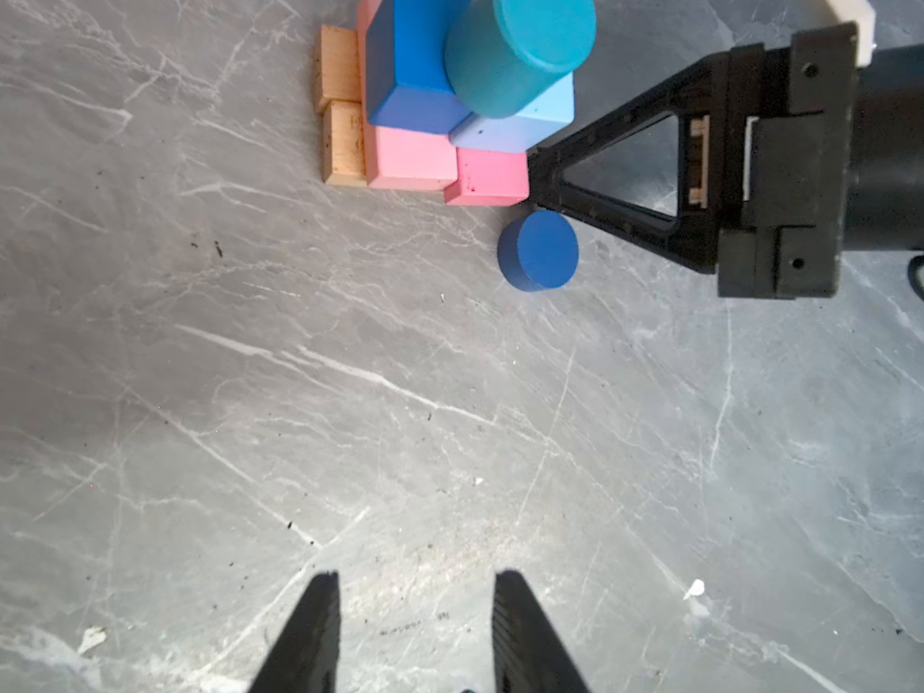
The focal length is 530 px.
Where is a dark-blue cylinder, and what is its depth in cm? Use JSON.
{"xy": [538, 250], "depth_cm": 21.6}
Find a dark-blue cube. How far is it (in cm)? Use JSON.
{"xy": [410, 48], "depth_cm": 14.9}
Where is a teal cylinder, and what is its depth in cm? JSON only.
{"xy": [525, 26], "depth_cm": 12.8}
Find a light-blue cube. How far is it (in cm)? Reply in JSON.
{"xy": [533, 117], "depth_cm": 16.2}
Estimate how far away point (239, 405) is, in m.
0.182
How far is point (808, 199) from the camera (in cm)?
13.8
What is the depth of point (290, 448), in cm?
18.7
